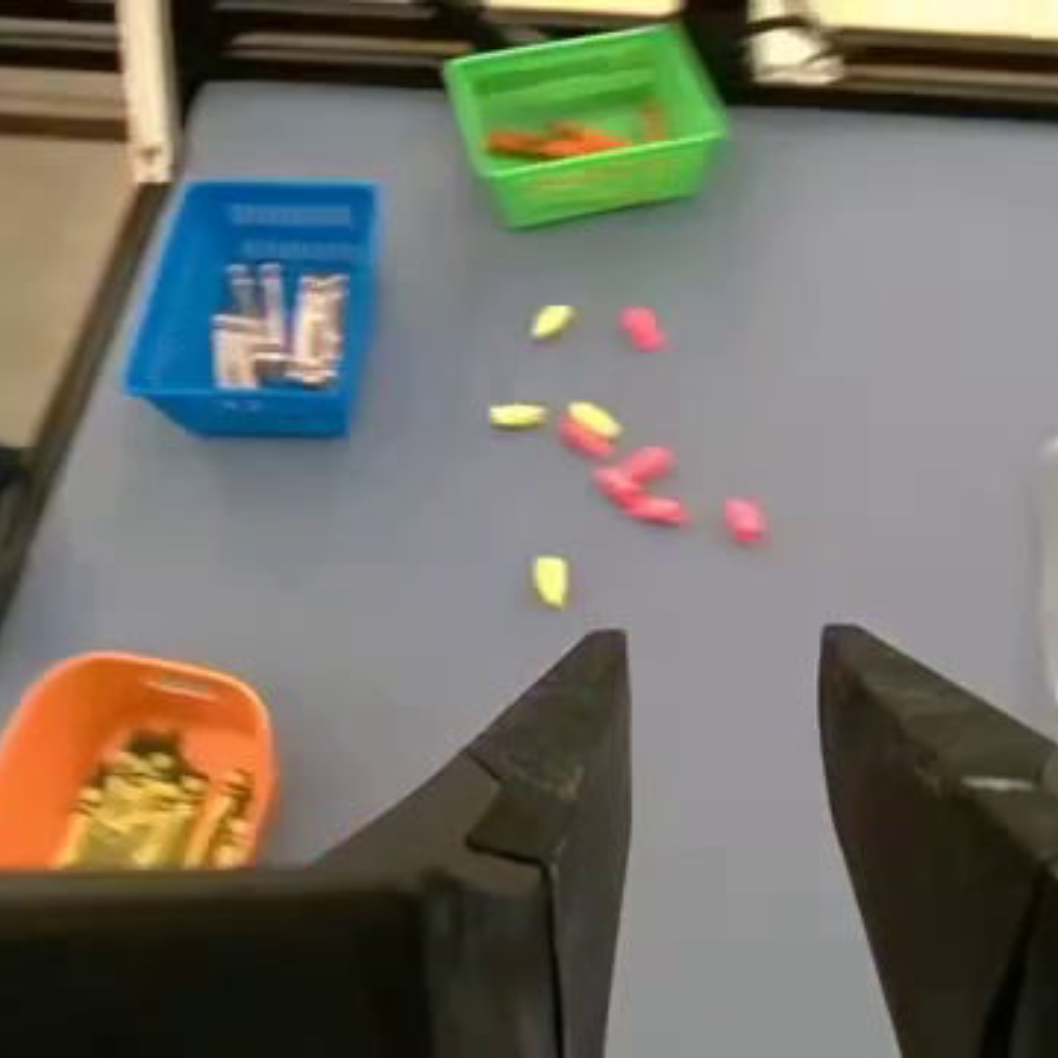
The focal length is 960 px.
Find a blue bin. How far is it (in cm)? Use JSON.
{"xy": [301, 224], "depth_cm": 57.5}
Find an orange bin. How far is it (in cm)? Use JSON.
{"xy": [113, 695], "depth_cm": 41.8}
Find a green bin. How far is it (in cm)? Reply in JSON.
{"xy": [589, 77], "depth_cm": 64.6}
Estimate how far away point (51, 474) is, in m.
0.52
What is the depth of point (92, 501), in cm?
51.0
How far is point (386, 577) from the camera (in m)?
0.49
